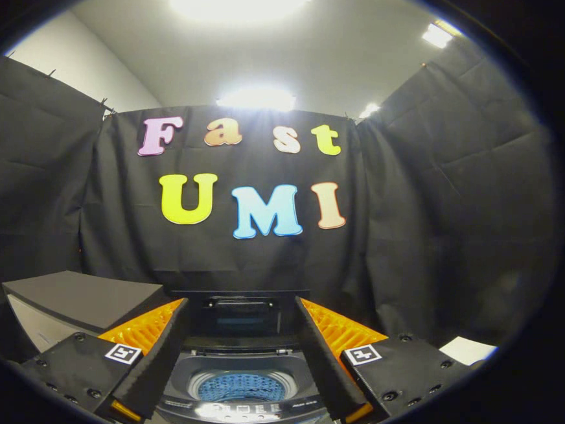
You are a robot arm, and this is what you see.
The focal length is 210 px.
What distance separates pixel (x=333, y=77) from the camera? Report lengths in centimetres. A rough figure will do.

232

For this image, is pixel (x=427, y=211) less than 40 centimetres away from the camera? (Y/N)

N

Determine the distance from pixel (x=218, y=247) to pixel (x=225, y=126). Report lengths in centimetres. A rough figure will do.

90

